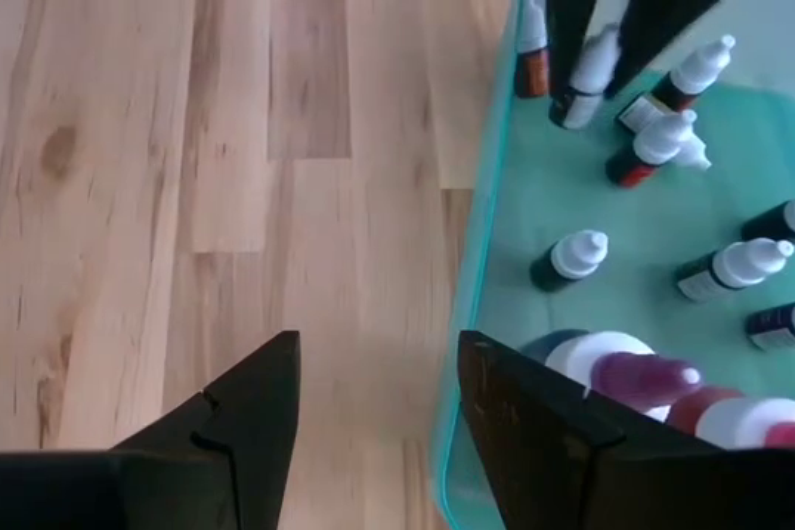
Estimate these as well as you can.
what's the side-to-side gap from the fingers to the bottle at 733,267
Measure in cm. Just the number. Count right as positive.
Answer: 15.5
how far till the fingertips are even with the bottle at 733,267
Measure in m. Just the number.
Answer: 0.092
